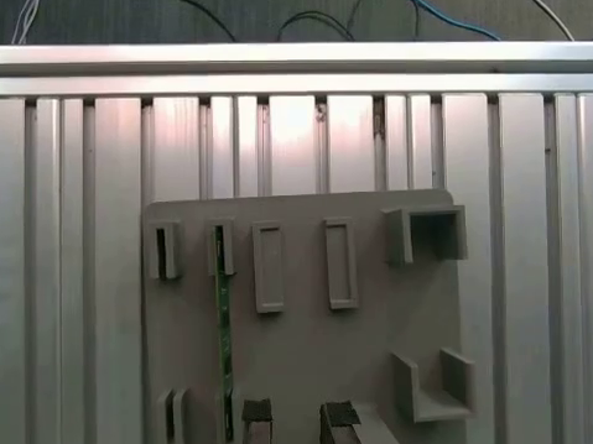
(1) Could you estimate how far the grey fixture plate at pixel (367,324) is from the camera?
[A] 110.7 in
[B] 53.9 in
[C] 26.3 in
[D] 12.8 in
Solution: [D]
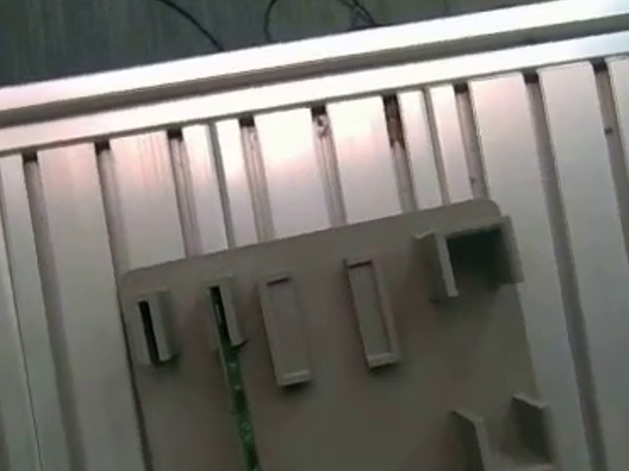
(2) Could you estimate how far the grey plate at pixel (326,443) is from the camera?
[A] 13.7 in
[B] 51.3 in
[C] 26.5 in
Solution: [A]
